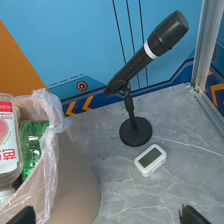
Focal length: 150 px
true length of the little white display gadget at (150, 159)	4 in.
